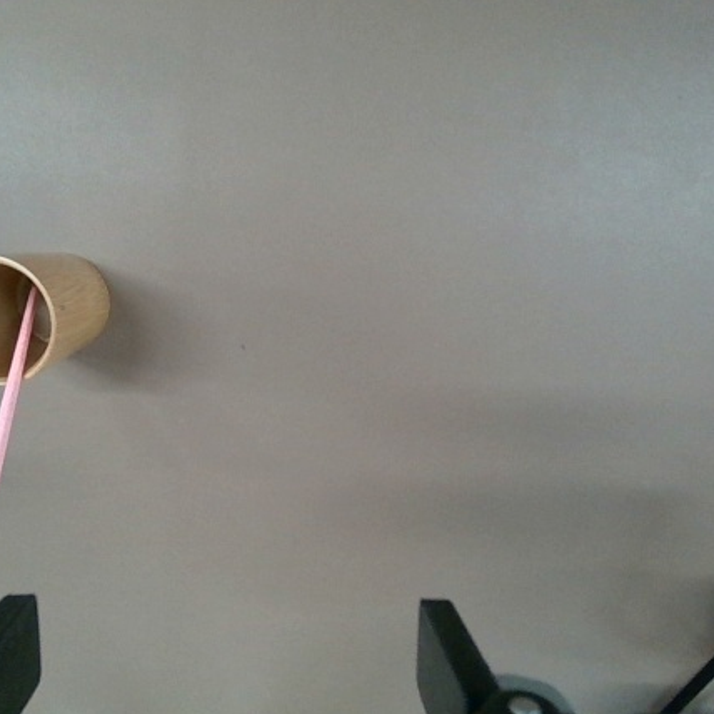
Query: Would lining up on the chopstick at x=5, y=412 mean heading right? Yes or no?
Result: no
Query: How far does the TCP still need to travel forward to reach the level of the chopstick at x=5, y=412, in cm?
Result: The forward offset of the chopstick at x=5, y=412 from the gripper's fingertips along the tool axis is 22.4 centimetres.
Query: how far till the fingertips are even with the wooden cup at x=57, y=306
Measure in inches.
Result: The approach-axis offset between the TCP and the wooden cup at x=57, y=306 is 10.2 inches.
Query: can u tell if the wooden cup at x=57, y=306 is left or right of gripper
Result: To center on the wooden cup at x=57, y=306, the arm must translate left.
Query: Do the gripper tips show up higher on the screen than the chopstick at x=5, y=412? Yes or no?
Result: No.
